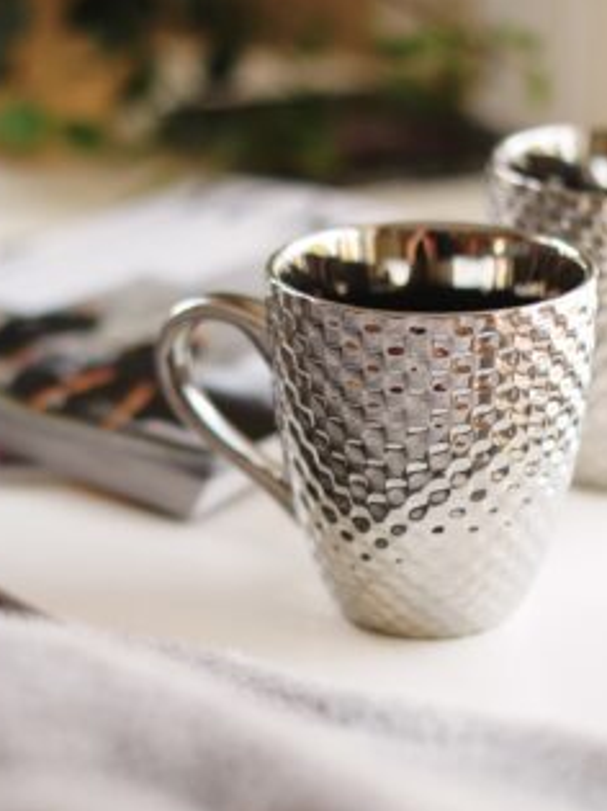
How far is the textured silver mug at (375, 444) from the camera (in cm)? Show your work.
Edges: (156, 367), (593, 367)
Actual size ~ 11.8 cm
Size in the image = 593 - 156 = 437 px
Focal length ~ 1770 px
Distance from the camera = focal length * actual size / size in the image = 1770 * 11.8 / 437 = 47.8 cm
